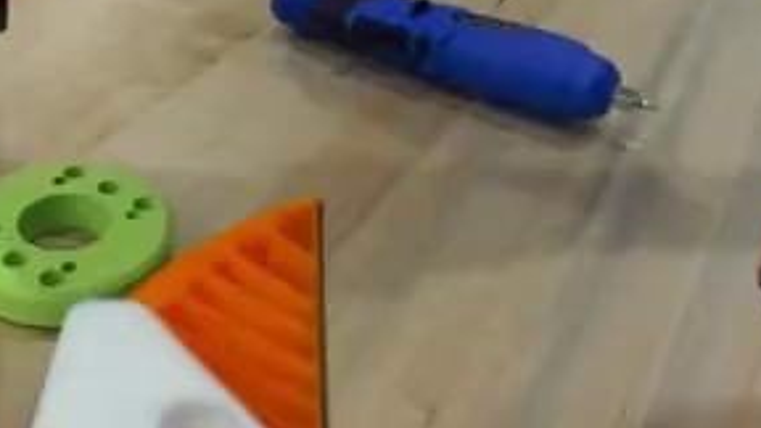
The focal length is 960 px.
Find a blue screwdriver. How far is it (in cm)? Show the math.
Pixel: (508, 64)
Edge pixels: (451, 90), (474, 15)
Size in the image = sqrt((474 - 451)^2 + (90 - 15)^2) = 78 px
Physical size: about 4.3 cm
Distance from the camera = focal length * physical size / size in the image = 960 * 4.3 / 78 = 52.9 cm
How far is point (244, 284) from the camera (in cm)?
18.3
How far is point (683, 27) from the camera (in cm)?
65.2
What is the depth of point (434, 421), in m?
0.364
